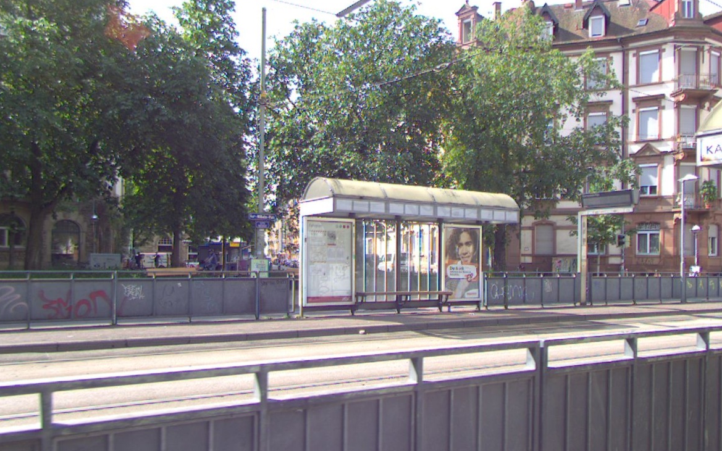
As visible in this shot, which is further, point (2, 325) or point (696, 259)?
point (696, 259)

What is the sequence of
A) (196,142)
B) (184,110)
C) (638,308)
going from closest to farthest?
(638,308) < (184,110) < (196,142)

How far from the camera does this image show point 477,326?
12613 mm

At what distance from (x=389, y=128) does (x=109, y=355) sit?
2181 centimetres

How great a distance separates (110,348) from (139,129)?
45.0ft

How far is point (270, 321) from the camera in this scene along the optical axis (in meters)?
11.2

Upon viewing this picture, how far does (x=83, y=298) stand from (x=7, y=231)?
2552 cm

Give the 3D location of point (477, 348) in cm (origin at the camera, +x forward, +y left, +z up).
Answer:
(946, -178, -184)

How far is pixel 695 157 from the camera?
618cm

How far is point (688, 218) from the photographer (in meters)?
41.0

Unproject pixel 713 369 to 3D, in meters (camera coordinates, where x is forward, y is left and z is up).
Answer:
(3.73, -2.09, -0.83)

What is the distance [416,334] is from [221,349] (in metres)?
3.75

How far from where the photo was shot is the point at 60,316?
10371mm

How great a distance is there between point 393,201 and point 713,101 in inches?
290

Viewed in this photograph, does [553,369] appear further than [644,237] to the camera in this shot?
No

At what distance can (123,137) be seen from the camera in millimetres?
22018

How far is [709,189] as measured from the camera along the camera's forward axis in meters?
39.8

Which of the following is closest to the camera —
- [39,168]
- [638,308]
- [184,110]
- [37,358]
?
[37,358]

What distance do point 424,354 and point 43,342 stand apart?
18.2 ft

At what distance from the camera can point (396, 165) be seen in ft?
77.6

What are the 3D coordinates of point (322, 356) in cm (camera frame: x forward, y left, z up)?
(850, 55, -178)

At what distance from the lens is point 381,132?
24.2m

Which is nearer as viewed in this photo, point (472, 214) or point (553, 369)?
point (553, 369)
